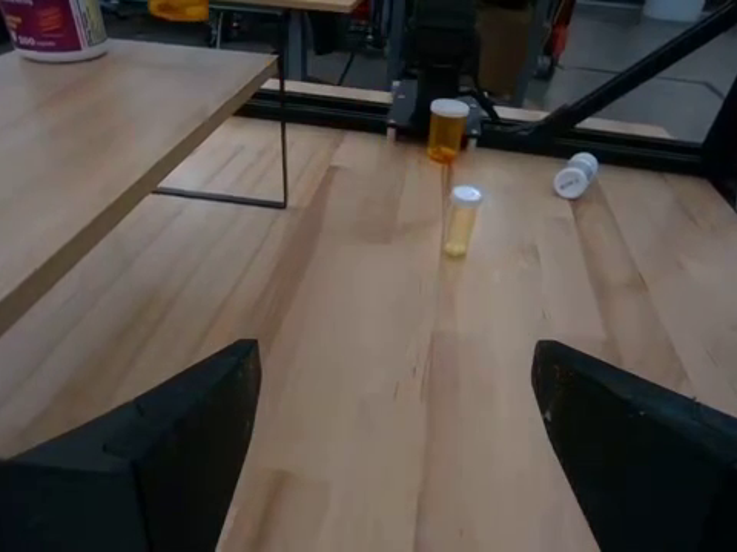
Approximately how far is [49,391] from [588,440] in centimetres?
32.9

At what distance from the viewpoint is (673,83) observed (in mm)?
3530

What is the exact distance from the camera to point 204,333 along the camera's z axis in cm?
35.9

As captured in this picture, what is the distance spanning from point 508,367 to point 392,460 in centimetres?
11.8

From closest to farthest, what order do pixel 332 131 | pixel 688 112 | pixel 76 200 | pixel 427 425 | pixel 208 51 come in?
pixel 76 200
pixel 427 425
pixel 208 51
pixel 332 131
pixel 688 112

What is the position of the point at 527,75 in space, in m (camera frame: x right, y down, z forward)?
(0.795, -1.003, 2.505)

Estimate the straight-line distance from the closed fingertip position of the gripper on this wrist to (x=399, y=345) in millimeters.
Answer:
258

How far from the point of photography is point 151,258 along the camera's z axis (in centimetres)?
42.5

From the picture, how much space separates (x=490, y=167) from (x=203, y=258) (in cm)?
37.9

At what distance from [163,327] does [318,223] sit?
0.189m

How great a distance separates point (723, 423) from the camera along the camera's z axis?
0.069m

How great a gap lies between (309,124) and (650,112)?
291.6 cm

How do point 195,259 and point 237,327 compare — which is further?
point 195,259

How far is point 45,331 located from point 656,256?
1.767 feet

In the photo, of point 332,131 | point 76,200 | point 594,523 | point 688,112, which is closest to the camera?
point 594,523

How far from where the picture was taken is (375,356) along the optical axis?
355 mm

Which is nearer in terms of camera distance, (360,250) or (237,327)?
(237,327)

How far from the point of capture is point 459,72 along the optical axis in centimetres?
64.0

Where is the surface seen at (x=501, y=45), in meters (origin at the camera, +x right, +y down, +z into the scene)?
(0.644, -1.121, 2.425)

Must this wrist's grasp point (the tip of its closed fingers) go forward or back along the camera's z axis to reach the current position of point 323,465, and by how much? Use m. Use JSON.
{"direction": "forward", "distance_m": 0.175}

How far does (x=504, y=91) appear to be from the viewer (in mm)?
2534

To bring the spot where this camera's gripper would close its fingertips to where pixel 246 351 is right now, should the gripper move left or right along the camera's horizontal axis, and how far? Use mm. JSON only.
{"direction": "left", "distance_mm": 32}

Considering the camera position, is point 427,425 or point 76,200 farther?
point 427,425

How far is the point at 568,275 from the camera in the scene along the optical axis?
45.7 cm

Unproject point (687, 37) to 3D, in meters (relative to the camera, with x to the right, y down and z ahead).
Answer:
(0.373, -0.279, 0.585)

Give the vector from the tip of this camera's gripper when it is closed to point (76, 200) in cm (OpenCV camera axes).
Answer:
(-13.5, -5.3, 10.2)

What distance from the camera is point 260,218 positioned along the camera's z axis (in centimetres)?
49.2
